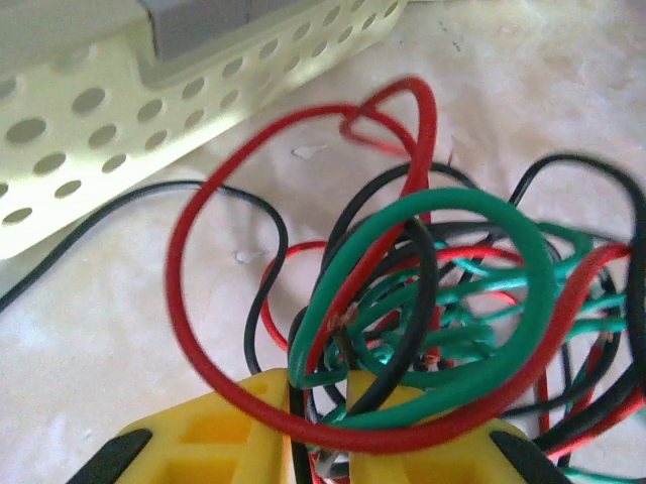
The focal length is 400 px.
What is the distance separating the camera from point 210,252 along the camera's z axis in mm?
141

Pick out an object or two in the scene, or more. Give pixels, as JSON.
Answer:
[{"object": "cables", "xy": [434, 292]}]

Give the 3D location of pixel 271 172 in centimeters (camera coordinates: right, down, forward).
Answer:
(-1.8, -2.9, 15.8)

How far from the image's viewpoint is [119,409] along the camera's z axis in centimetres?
11.9

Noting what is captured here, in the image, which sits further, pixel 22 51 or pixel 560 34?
pixel 560 34

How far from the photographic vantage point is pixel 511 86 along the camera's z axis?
21.1 cm

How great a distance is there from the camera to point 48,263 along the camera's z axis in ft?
0.414

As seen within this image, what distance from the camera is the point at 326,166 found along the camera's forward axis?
165mm

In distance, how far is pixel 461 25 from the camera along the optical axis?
217 millimetres

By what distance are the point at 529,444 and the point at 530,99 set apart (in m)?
0.204

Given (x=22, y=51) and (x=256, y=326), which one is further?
(x=256, y=326)

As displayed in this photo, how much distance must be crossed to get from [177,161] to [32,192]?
2.14 inches

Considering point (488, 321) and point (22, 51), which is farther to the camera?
point (488, 321)

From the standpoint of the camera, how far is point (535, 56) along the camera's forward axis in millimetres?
225

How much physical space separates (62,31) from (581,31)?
289 mm

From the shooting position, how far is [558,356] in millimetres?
162

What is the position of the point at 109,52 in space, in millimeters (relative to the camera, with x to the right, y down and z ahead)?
(-43, -40, 82)

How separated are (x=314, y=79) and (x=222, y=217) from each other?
0.080 meters
